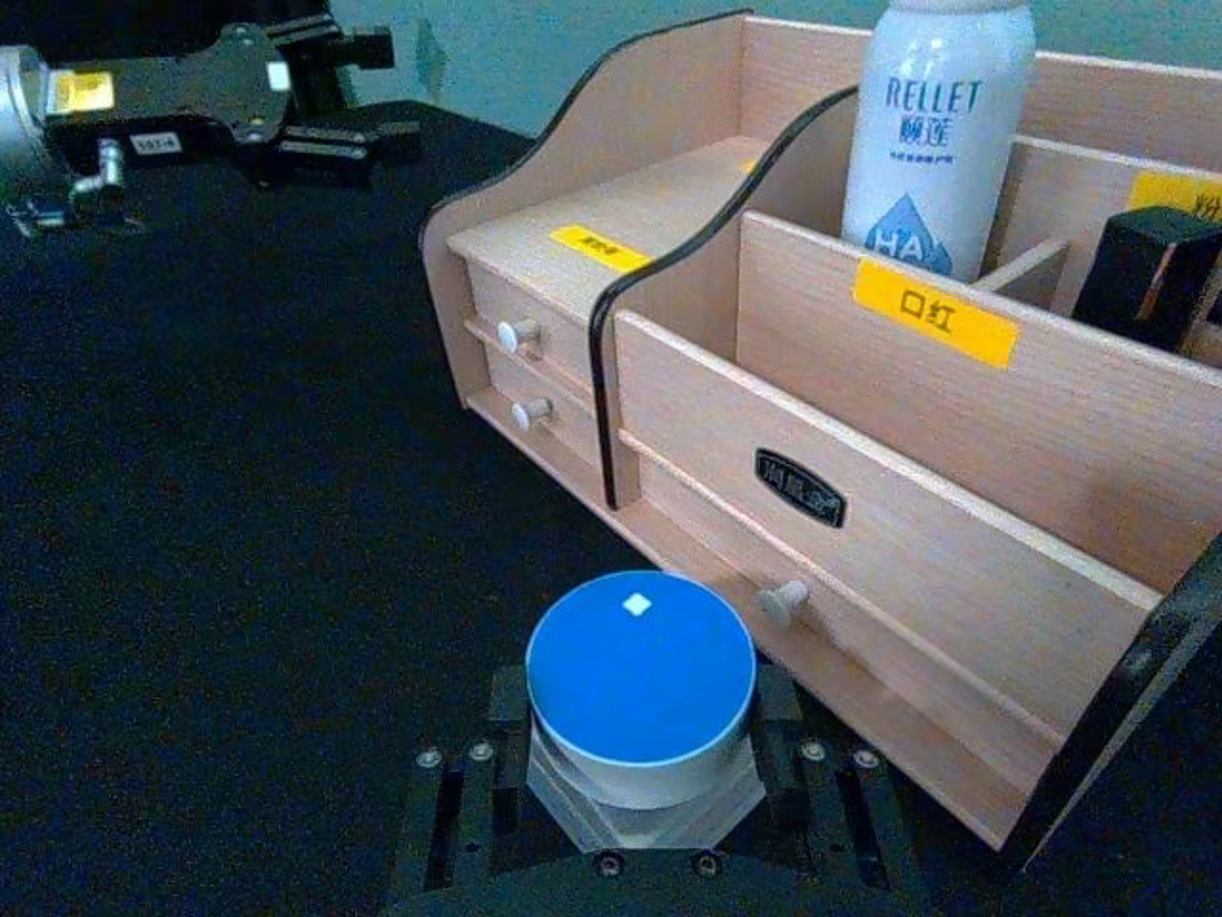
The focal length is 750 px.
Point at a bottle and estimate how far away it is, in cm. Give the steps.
Position in the image: (948, 62)
Edges: (859, 106), (1009, 145)
Span in pixels = √((1009 − 859)² + (145 − 106)²) = 155 px
Physical span ≈ 4.2 cm
Distance from the camera = focal length × physical span / span in pixels = 750 × 4.2 / 155 = 20.3 cm
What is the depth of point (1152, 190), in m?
0.205
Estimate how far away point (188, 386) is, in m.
0.392
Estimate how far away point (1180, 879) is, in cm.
18.1
